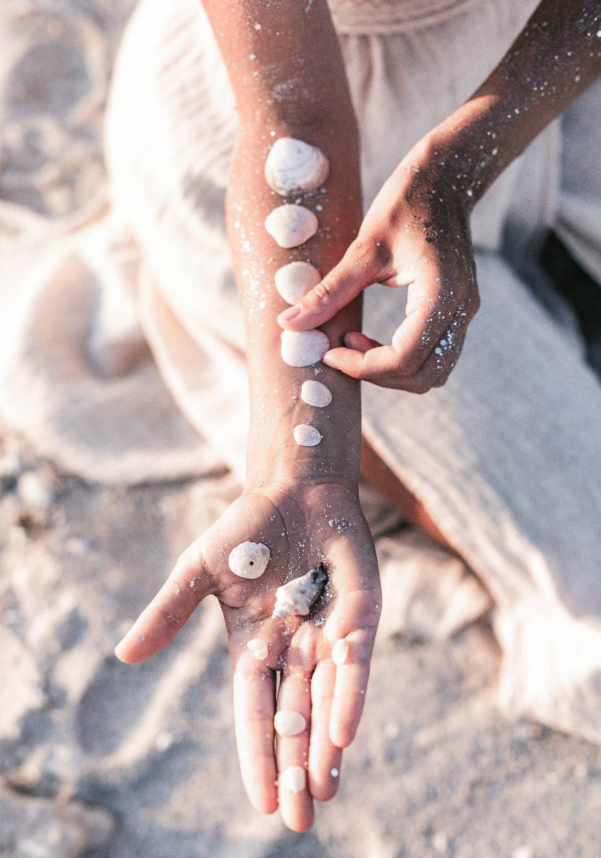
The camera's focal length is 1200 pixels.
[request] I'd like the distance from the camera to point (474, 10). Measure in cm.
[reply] about 66.0 cm
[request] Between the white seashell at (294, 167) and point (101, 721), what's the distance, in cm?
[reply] about 35.4 cm
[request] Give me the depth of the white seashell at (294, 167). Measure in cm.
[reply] about 62.2 cm
